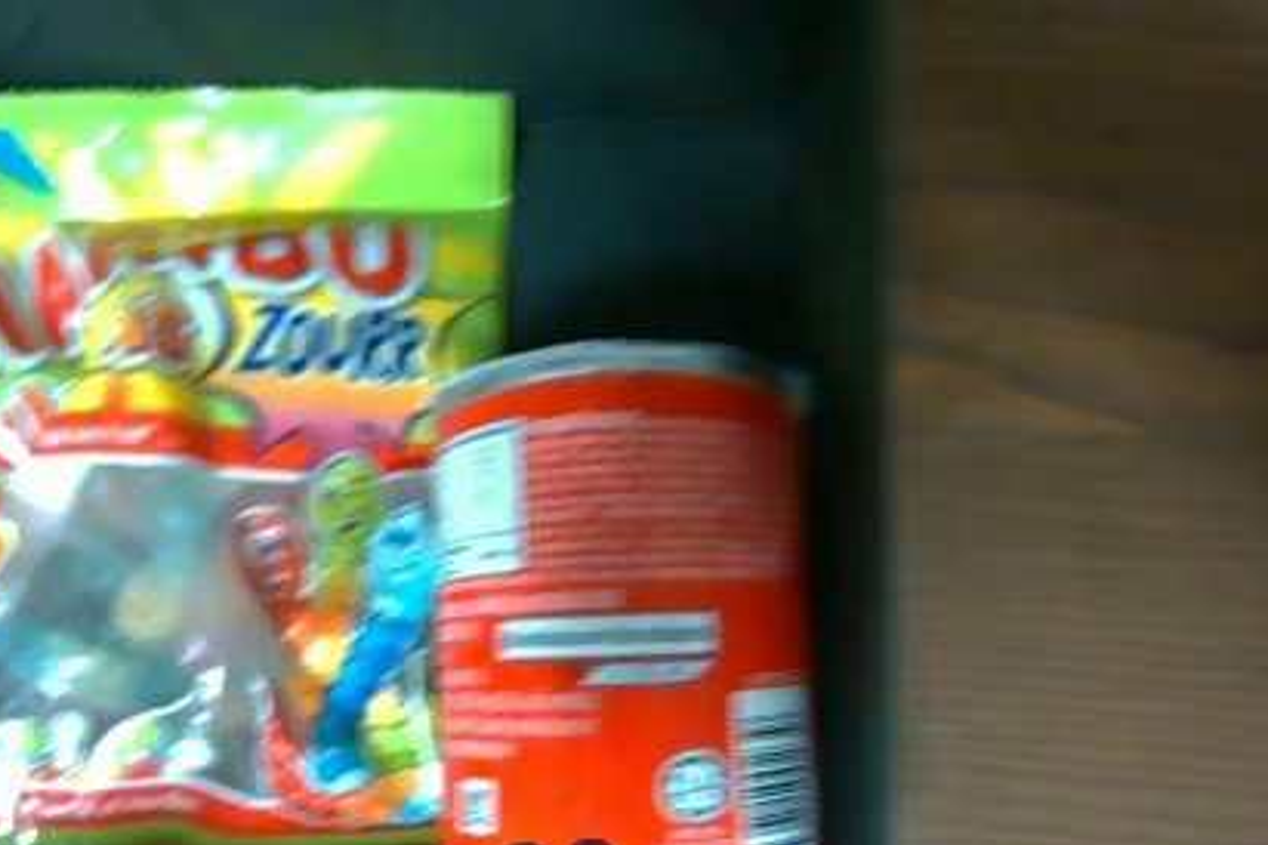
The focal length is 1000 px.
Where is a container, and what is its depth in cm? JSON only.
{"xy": [698, 143], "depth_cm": 22.0}
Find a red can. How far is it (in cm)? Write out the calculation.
Pixel: (618, 464)
Opposite edges: (442, 681), (806, 676)
Size in pixels = sqrt((806 - 442)^2 + (681 - 676)^2) = 364 px
Physical size ≈ 6.0 cm
Depth = focal length * physical size / size in pixels = 1000 * 6.0 / 364 = 16.5 cm
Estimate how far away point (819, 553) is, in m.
0.171
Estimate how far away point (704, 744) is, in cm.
15.7
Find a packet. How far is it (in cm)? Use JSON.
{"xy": [143, 291], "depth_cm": 18.8}
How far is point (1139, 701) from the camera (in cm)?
21.9
